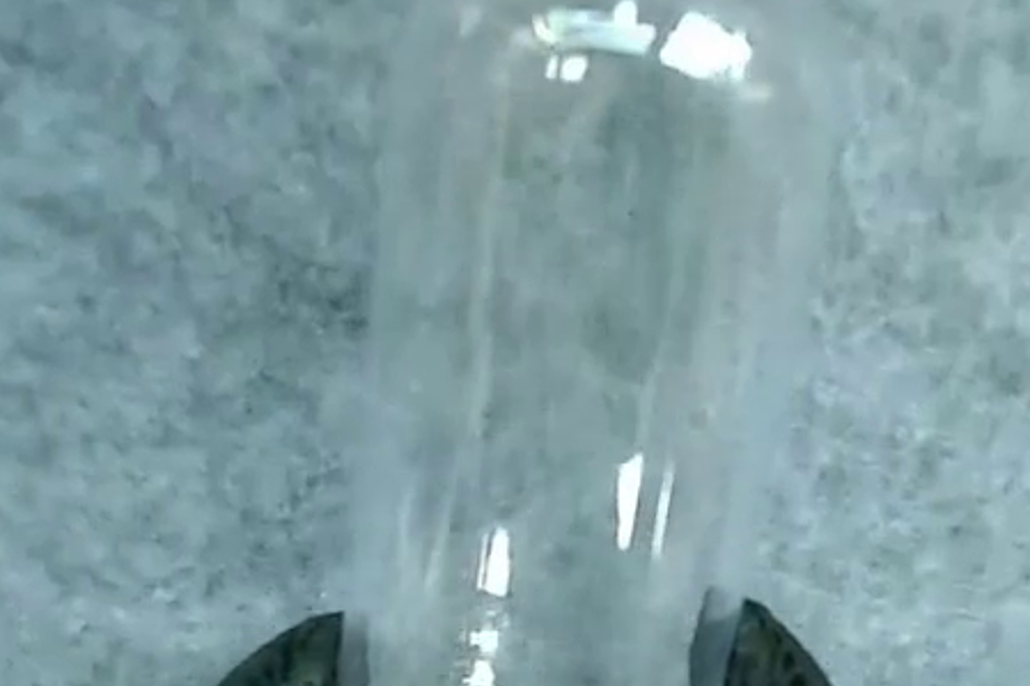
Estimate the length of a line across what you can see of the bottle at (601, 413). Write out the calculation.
Real size ≈ 4.7 cm
Endpoints: (364, 392), (750, 427)
Apparent size = √((750 − 364)² + (427 − 392)²) = 388 px
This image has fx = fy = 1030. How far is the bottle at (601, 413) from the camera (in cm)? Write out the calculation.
Distance = focal length × real size ÷ apparent size = 1030 × 4.7 ÷ 388 = 12.5 cm
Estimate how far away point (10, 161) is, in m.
0.113
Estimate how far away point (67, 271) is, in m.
0.116
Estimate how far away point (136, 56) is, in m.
0.111
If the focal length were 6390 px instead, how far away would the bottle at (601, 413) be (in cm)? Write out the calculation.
Distance = focal length × real size ÷ apparent size = 6390 × 4.7 ÷ 388 = 77.4 cm
